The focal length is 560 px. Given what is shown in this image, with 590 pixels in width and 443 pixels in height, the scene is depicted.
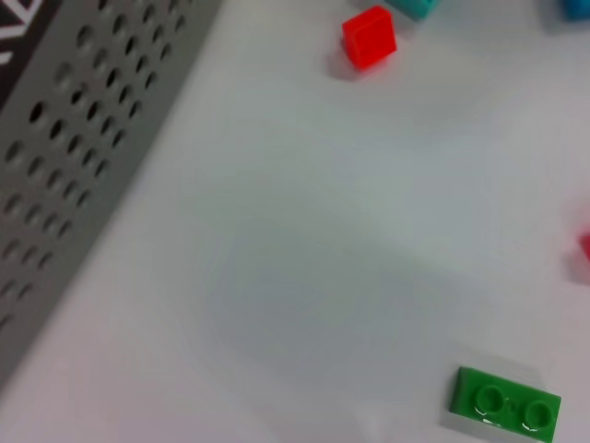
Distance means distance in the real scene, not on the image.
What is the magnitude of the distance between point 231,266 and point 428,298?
70 millimetres

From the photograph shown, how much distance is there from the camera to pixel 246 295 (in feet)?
0.65

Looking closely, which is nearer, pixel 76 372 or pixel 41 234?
pixel 41 234

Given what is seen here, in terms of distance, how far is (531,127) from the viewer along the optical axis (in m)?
0.21

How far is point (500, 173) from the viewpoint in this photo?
208mm

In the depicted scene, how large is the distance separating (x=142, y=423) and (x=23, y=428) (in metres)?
0.04

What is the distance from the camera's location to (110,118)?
0.16 meters

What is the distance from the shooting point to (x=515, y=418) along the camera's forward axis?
182 mm

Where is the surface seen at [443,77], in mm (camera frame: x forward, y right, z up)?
(215, 59, 56)

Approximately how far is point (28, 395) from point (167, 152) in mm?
96

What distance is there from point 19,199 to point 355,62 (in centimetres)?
12.9

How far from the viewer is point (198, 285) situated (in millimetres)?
199

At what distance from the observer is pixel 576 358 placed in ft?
0.64

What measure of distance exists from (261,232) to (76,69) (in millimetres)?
90

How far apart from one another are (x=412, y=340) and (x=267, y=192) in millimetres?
73

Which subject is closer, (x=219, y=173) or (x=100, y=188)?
(x=100, y=188)

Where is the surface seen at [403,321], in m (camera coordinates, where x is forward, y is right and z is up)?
(0.197, 0.040, -0.034)

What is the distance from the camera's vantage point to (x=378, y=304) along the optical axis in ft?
0.65

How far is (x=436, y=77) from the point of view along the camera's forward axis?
21.4cm

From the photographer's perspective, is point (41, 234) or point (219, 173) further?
point (219, 173)

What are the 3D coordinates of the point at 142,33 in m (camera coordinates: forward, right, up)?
(0.155, -0.040, 0.052)
